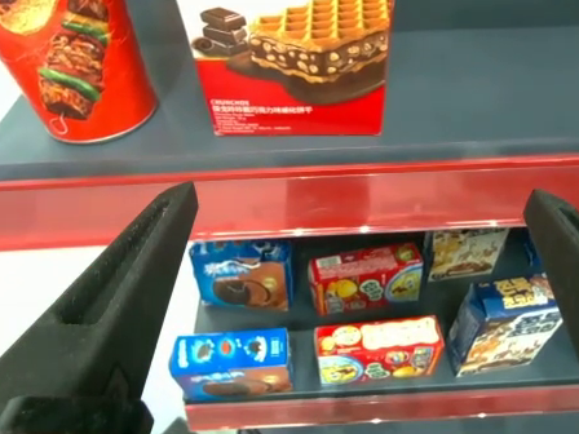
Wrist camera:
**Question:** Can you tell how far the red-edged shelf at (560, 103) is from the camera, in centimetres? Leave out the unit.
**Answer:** 23.2

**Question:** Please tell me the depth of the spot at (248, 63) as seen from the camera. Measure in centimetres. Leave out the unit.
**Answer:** 20.2

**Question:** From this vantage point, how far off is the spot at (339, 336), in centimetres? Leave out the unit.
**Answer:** 46.6

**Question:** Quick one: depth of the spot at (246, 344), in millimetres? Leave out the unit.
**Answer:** 475

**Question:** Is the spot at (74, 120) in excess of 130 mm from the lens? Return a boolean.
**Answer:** True

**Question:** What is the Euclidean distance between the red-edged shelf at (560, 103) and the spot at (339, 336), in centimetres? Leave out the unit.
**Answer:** 32.3

